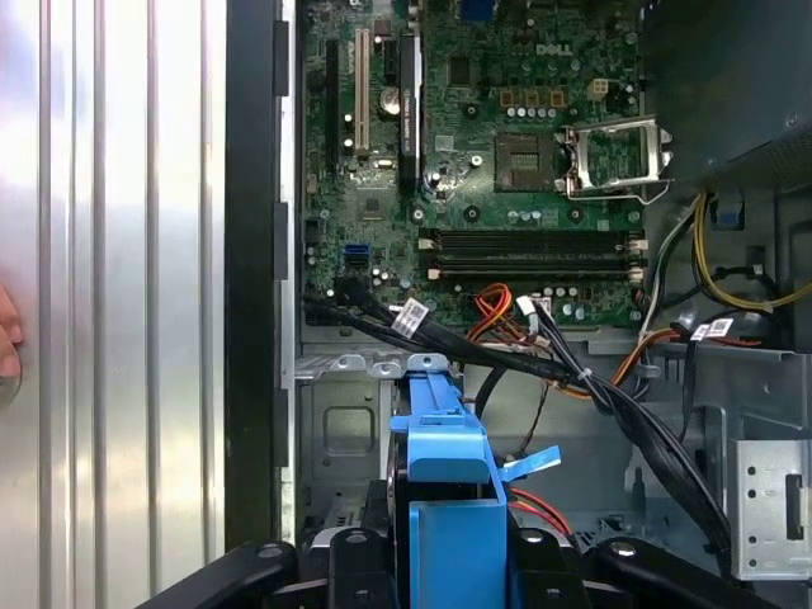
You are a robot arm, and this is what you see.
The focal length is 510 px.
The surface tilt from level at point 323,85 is 16°.
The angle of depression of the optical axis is 88°.
